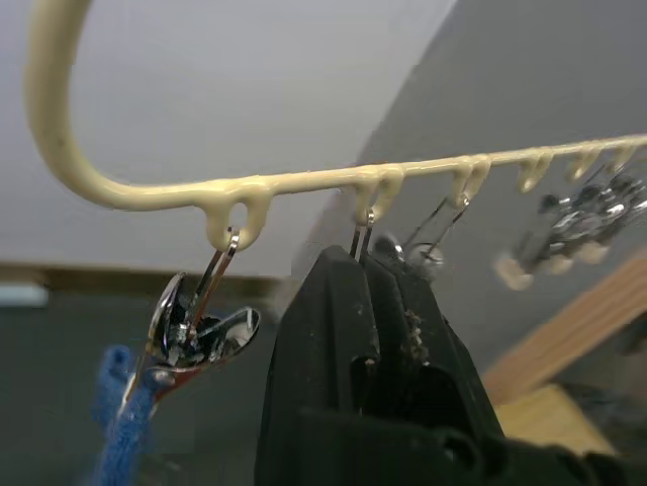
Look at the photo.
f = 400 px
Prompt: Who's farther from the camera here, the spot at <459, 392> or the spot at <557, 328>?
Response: spot at <557, 328>

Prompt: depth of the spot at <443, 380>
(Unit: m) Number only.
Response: 0.065

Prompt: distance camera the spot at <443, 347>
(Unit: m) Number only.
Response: 0.069

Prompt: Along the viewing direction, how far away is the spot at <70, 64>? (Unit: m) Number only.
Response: 0.081

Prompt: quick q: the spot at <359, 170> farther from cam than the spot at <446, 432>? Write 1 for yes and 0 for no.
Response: 1

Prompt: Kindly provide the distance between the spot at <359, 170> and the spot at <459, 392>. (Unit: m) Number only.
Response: 0.063

